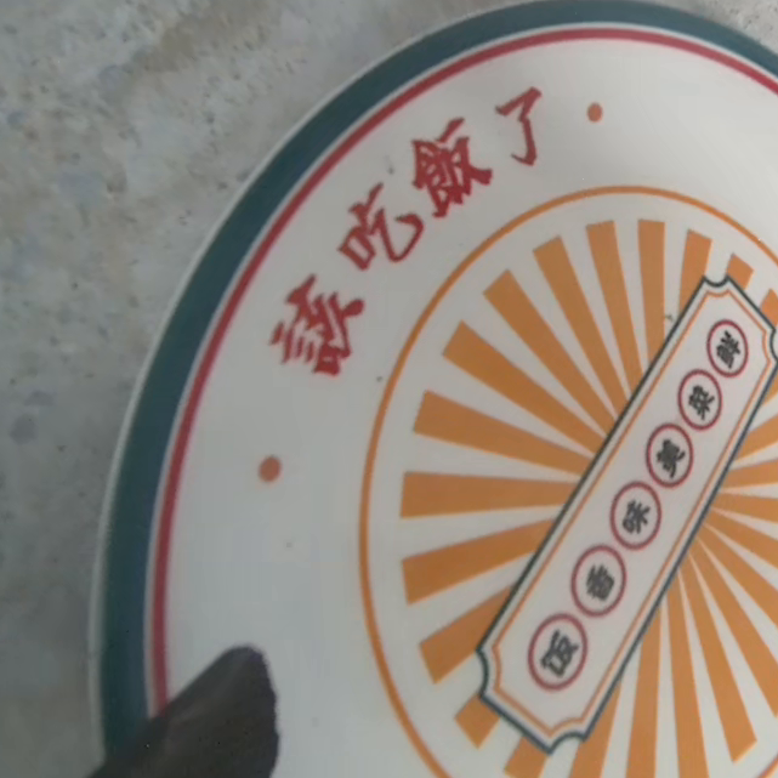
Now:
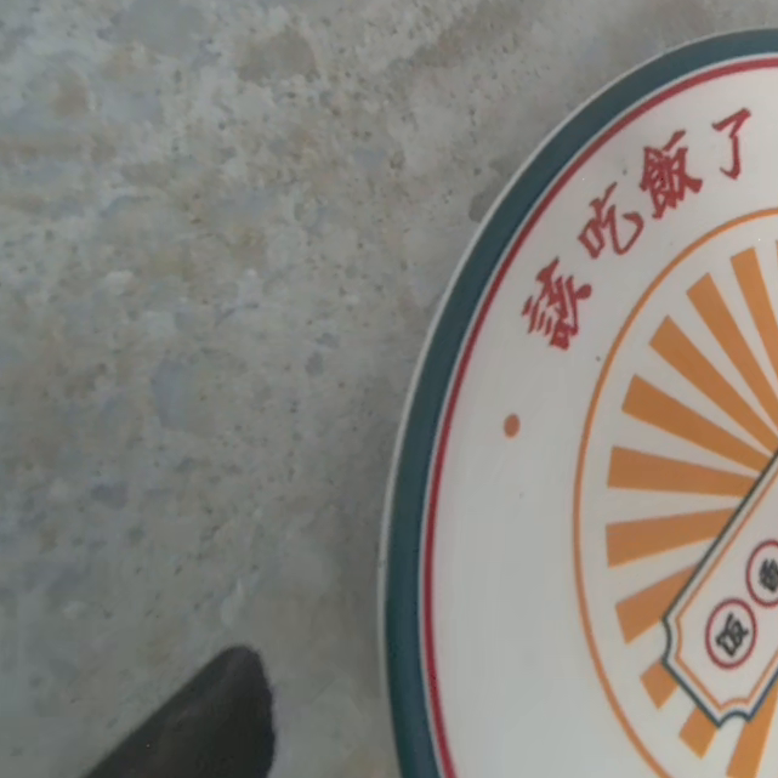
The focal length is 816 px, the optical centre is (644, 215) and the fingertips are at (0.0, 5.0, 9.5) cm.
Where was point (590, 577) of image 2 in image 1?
[385, 619]
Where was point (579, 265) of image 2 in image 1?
[344, 279]
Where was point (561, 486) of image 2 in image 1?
[340, 526]
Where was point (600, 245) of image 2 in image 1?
[369, 254]
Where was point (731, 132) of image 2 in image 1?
[520, 115]
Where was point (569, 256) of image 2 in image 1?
[329, 271]
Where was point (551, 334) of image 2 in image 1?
[315, 360]
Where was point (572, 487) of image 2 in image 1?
[356, 525]
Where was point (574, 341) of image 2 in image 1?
[346, 364]
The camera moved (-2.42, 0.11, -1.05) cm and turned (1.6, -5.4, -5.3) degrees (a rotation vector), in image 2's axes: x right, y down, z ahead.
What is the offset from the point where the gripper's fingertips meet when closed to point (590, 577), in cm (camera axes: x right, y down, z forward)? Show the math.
Same point in image 1: (385, 619)
Lens distortion: small
Corrected for the turn = (385, 619) rotated by (-1.6, 5.4, 5.3) degrees = (428, 614)
Shift in x = 428 - 590 = -162 px
Pixels from centre = 428 - 644 = -216 px
Depth = (focal length * move right - pixels from centre * move ahead) / shift = (816 * (-2.42) - (-216) * (-1.05)) / (-162) = (-1974.72 - 226.8) / (-162) = -2201.52 / (-162) = 13.6 cm
Right of the camera ~ -0.9 cm
Down from the camera ~ 5.6 cm
Offset = (right, down, depth) - fingertips = (-0.9, 5.6, 13.6) - (0.0, 5.0, 9.5) = (-0.9, 0.6, 4.1) cm
Would closing now pinch that exact spot? no
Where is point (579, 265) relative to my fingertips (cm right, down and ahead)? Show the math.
Same point in image 1: (344, 279)
Lens distortion: small
Corrected for the turn = (344, 279) rotated by (-1.6, 5.4, 5.3) degrees = (423, 276)
Shift in x = 423 - 579 = -156 px
Pixels from centre = 423 - 644 = -221 px
Depth = (focal length * move right - pixels from centre * move ahead) / shift = (816 * (-2.42) - (-221) * (-1.05)) / (-156) = (-1974.72 - 232.05) / (-156) = -2206.77 / (-156) = 14.1 cm
Right of the camera = (x - centre x) * depth / focal length = (579 - 644) * 14.1 / 816 = -1.1 cm
Down from the camera = (y - centre y) * depth / focal length = (265 - 215) * 14.1 / 816 = 0.9 cm
Offset = (right, down, depth) - fingertips = (-1.1, 0.9, 14.1) - (0.0, 5.0, 9.5) = (-1.1, -4.1, 4.6) cm
Would closing now pinch that exact spot? no
